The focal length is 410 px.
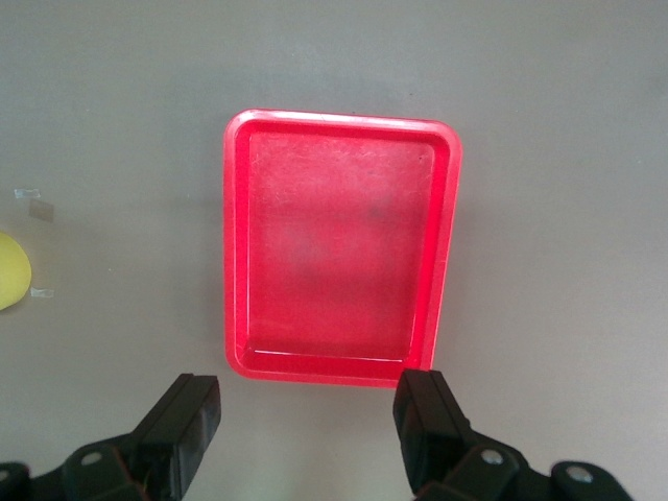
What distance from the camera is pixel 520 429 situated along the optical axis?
1.872 ft

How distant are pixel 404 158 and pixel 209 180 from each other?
234 mm

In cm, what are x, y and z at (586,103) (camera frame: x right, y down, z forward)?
(28.4, -16.9, 45.5)

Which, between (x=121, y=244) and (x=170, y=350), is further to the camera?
(x=170, y=350)

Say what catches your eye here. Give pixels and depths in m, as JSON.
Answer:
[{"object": "tape", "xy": [12, 271], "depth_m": 0.493}, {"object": "red tray", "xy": [339, 123], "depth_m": 0.447}]

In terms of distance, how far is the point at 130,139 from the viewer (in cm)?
47.5

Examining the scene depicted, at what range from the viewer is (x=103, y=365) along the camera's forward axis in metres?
0.56

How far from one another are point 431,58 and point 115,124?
1.221 feet

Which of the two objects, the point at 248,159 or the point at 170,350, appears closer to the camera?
the point at 248,159

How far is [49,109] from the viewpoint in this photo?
1.535ft

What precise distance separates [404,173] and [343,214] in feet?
0.28

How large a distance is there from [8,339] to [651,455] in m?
0.92

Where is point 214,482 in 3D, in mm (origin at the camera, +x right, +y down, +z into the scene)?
(-185, 349, 606)

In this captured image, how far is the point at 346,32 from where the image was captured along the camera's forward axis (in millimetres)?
440

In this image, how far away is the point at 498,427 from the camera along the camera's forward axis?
571 millimetres

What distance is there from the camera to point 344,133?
460 millimetres

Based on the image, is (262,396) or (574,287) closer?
(574,287)

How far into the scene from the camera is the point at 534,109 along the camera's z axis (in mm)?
457
